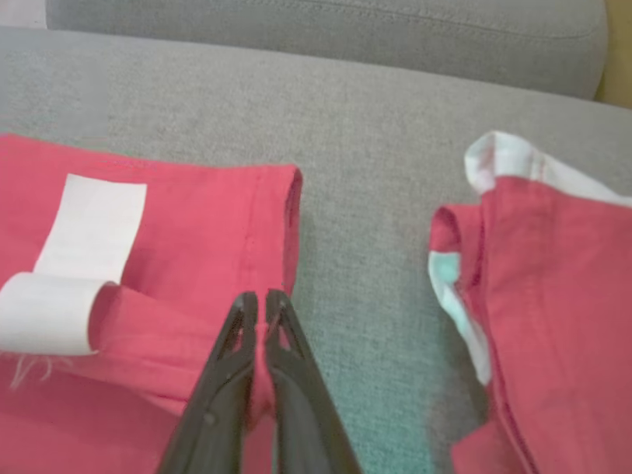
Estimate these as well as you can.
<question>Compare the spot at pixel <316, 54> with the spot at pixel <377, 156>: which one is closer to the camera?</question>
<answer>the spot at pixel <377, 156></answer>
<question>Range to the spot at pixel <302, 71> (centimeters)?</question>
<answer>24.1 centimeters</answer>
<question>What's the depth to the spot at pixel <424, 4> (centimeters)?</question>
<answer>34.2 centimeters</answer>
<question>So how far away from us is the spot at pixel <57, 120> in this picture (centimeters)?</question>
<answer>18.2 centimeters</answer>
<question>what is distance between the spot at pixel <302, 71> and the spot at pixel <316, 54>
Measure in centimeters.</question>
<answer>13.1 centimeters</answer>
